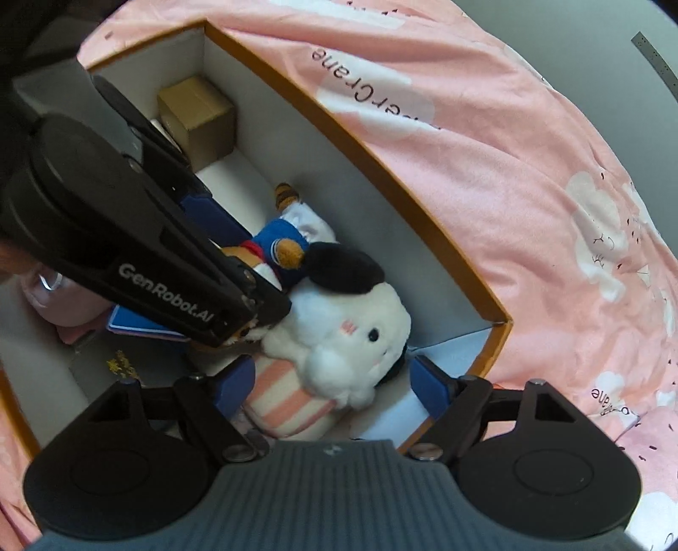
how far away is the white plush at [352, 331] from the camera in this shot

16.2 centimeters

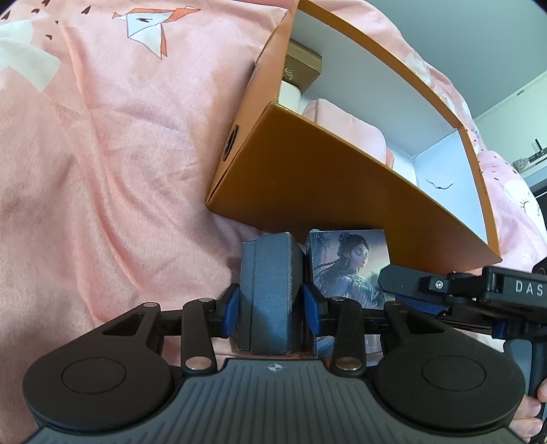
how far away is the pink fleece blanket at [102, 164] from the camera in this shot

14.1 centimeters

